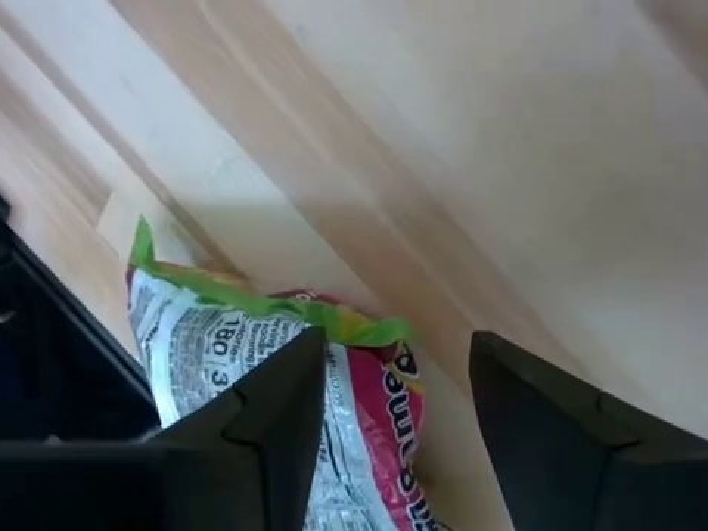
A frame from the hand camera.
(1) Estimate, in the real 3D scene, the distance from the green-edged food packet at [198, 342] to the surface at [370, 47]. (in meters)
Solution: 0.086
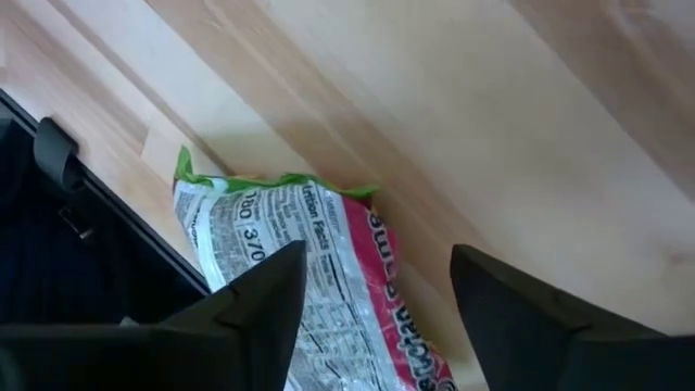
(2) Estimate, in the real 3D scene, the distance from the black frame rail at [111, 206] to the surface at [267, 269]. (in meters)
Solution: 0.221
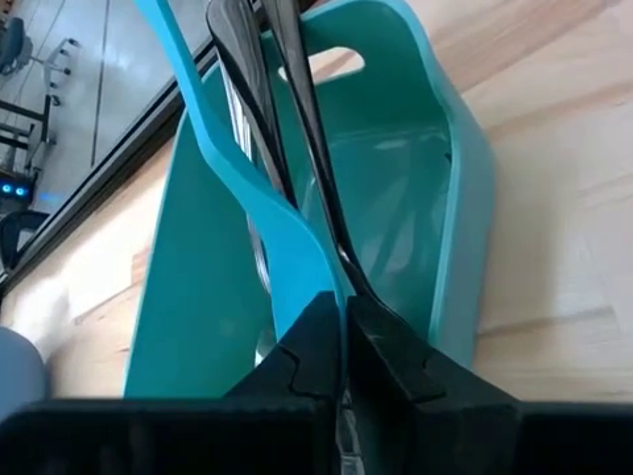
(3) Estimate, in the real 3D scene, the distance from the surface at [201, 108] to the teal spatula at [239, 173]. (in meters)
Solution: 0.022
